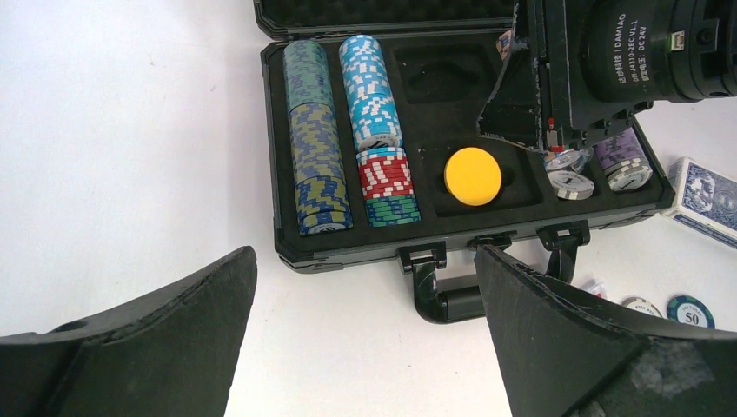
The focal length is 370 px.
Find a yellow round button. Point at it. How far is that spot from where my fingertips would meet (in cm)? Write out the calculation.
Where the fingertips would meet: pixel (366, 254), depth: about 14.9 cm
Yellow round button: pixel (472, 175), depth: about 31.0 cm
Forward = object depth - fingertip depth = 31.0 - 14.9 = 16.1 cm
Right of the fingertips: about 8.6 cm
Down from the fingertips: about -4.6 cm
Total distance = sqrt(forward^2 + right^2 + down^2) = sqrt(16.1^2 + 8.6^2 + (-4.6)^2) = 18.8 cm
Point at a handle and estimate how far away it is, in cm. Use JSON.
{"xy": [443, 300], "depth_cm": 29.0}
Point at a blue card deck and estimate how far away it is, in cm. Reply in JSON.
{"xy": [708, 195], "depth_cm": 35.6}
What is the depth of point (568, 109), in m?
0.19
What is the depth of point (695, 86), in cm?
15.1
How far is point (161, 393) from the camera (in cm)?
8.0
